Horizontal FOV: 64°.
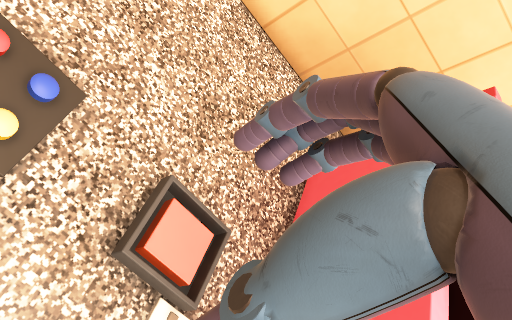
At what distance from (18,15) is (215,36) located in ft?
1.004

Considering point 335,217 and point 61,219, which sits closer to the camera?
point 335,217

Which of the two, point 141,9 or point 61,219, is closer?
point 61,219

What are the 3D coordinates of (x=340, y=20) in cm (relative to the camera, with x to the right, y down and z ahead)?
(15.0, -24.7, 72.7)

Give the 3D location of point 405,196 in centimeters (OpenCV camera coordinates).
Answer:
(3.0, 0.7, 8.3)

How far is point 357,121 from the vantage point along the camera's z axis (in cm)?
18.2

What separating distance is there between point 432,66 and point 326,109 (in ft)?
2.128

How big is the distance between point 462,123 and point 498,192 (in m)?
0.023

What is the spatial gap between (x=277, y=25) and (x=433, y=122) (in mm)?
720

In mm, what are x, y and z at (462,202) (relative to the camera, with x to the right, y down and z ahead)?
(40, 8, 80)

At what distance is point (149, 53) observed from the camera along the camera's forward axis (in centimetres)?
56.3

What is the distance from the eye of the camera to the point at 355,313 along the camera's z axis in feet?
0.302

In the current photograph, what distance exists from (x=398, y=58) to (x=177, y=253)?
527 mm

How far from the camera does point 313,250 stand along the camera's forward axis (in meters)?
0.092

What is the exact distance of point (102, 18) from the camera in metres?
0.522

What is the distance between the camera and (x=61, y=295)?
394 mm

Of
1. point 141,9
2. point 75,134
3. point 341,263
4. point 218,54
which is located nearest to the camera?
point 341,263

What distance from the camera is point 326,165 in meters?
0.221

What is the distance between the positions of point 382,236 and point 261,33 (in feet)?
2.441

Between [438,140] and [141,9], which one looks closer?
[438,140]

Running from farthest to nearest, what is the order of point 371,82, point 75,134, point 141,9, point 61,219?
1. point 141,9
2. point 75,134
3. point 61,219
4. point 371,82

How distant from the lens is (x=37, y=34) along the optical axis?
452 millimetres

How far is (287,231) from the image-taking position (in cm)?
10.4
